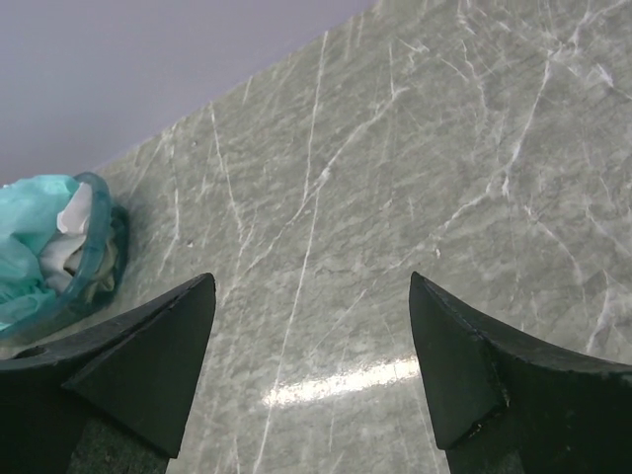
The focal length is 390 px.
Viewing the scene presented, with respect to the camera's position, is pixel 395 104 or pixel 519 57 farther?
pixel 395 104

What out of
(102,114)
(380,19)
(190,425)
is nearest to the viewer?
(190,425)

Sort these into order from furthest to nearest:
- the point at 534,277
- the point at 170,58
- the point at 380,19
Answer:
the point at 170,58 > the point at 380,19 > the point at 534,277

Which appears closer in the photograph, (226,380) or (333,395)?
(333,395)

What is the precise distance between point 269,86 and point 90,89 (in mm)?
314

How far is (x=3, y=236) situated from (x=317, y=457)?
51.8cm

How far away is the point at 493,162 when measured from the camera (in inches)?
15.56

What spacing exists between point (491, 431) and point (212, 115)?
27.35 inches

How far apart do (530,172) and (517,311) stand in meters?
0.137

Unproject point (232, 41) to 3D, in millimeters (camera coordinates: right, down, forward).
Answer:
(-147, -310, 617)

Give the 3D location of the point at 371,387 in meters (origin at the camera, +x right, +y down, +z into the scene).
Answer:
(0.045, 0.145, 0.368)

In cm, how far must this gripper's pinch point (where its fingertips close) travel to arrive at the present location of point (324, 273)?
29.4

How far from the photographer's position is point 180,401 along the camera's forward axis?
4.45 inches

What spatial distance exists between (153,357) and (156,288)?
0.528 meters

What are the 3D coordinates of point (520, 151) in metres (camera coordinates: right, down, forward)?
(0.197, -0.084, 0.386)

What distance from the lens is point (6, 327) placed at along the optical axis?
0.567 metres

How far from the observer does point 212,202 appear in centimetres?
58.8

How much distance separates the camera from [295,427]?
389 millimetres

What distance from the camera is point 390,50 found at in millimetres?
528

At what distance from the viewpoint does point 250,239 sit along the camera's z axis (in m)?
0.521

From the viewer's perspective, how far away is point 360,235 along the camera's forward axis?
0.438 m

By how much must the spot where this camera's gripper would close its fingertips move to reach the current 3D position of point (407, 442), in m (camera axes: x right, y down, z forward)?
(0.078, 0.162, 0.186)

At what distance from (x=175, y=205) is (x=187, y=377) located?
560 mm

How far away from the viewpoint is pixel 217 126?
0.661 meters

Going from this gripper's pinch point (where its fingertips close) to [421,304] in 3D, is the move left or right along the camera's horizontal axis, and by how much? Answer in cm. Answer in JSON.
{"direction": "right", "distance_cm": 3.8}

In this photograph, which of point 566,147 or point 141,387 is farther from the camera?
point 566,147

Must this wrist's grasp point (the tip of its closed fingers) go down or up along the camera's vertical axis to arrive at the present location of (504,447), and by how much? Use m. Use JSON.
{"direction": "down", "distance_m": 0.022}
